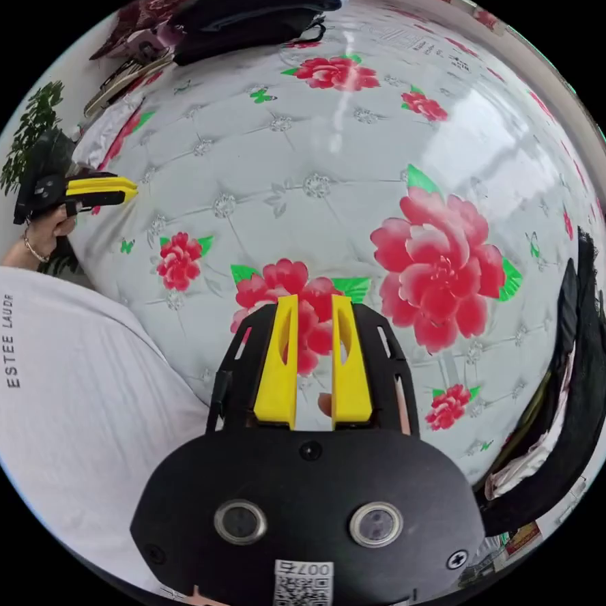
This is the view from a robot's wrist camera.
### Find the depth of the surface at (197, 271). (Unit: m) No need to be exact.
0.22 m.

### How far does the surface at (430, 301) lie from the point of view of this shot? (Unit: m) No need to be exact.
0.20 m.

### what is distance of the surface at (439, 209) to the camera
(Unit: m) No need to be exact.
0.19 m.

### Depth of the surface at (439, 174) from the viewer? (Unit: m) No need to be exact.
0.19 m.

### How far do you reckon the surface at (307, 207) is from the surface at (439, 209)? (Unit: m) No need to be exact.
0.17 m.

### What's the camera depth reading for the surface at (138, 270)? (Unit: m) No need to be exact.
0.23 m.

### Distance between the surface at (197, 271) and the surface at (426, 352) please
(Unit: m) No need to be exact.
0.30 m.

